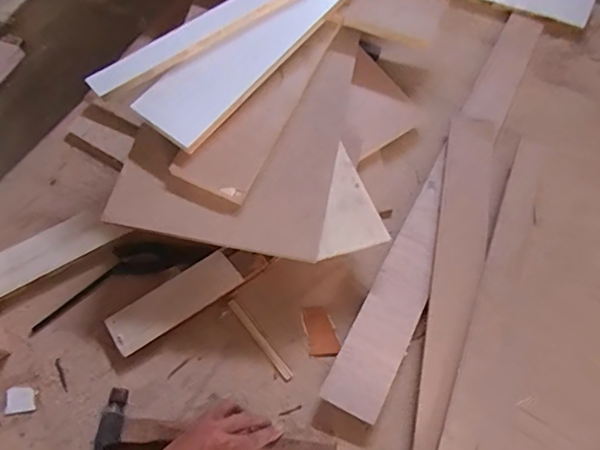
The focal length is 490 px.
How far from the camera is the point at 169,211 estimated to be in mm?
690

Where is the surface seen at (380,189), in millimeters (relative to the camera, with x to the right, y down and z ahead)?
(128, -56, 777)

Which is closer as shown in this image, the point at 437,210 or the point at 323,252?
the point at 323,252

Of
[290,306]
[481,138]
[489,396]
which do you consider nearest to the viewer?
[489,396]

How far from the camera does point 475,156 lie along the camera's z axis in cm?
78.9

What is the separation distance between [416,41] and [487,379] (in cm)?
56.5

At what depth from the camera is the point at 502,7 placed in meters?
0.92

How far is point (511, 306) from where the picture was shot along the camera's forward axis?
69.5 cm

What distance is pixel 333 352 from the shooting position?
68.3 centimetres

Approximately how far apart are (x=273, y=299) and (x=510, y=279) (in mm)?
344

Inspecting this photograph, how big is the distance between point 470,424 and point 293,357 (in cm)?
24.3

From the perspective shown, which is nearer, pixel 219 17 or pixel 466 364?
pixel 466 364

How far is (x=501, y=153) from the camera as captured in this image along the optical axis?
78.7 cm

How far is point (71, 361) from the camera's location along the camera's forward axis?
68.8 cm

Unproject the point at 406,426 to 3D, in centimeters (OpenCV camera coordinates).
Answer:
(14.0, 26.5, 64.6)

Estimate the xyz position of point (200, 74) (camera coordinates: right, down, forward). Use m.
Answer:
(-0.155, -0.234, 0.761)

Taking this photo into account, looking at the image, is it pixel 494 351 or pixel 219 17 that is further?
pixel 219 17

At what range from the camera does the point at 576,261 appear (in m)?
0.73

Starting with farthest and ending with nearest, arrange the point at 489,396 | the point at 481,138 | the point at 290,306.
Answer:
the point at 481,138, the point at 290,306, the point at 489,396

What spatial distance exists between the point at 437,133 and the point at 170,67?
43.8cm

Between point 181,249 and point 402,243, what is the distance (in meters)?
0.33

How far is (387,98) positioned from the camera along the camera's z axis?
821 millimetres

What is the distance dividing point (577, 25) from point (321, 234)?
25.54 inches
